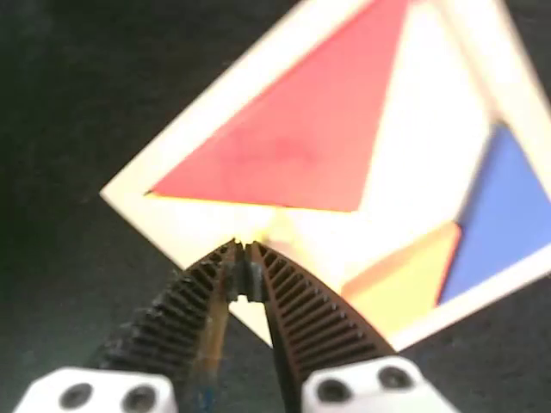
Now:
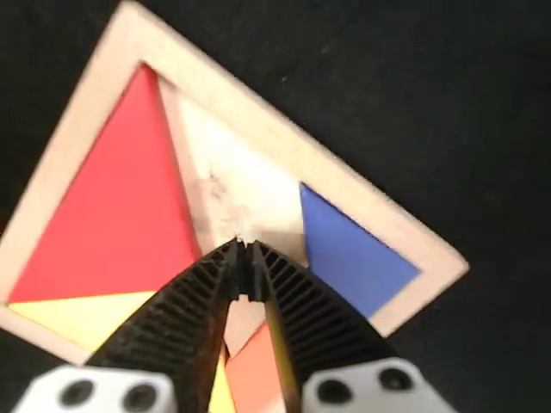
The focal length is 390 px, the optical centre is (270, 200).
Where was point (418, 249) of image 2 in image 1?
out of view
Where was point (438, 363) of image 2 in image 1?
[521, 333]
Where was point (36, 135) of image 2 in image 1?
[256, 16]
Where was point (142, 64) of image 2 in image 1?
out of view
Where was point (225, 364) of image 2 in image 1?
hidden
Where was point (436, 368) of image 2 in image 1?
[517, 338]
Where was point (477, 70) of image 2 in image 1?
out of view
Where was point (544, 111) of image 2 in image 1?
out of view
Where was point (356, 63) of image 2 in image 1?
out of view
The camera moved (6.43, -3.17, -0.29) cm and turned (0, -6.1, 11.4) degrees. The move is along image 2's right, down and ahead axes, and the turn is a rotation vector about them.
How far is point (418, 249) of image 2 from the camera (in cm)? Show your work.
In image 1: out of view, so can't triangulate
Depth by eye ≈ 12.1 cm
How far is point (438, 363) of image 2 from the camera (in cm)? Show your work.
In image 1: (521, 333)
Lens distortion: small
Without the rotation = (521, 333) rotated by (0, 6.1, -11.4) degrees = (608, 283)
Shift in x = 608 − 438 = 170 px
Pixels from centre = 608 − 270 = 338 px
Depth = (focal length × move right − pixels from centre × move ahead) ÷ shift = (390 × 6.43 − 338 × (-0.29)) ÷ 170 = (2507.7 − (-98.02)) ÷ 170 = 2605.72 ÷ 170 = 15.3 cm
